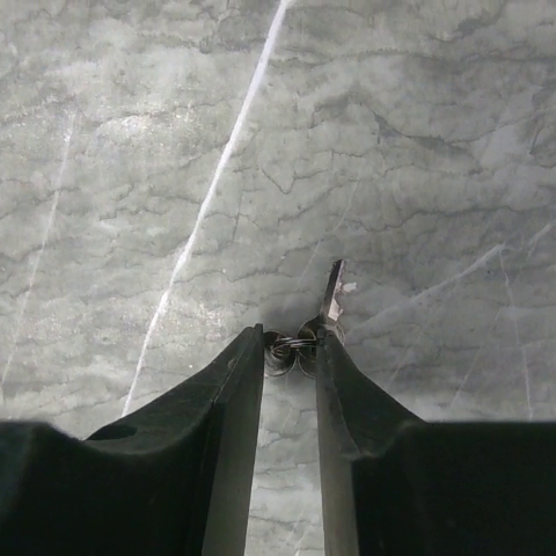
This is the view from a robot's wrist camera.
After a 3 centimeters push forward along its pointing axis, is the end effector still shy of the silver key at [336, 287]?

no

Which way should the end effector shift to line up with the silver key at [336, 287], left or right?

right

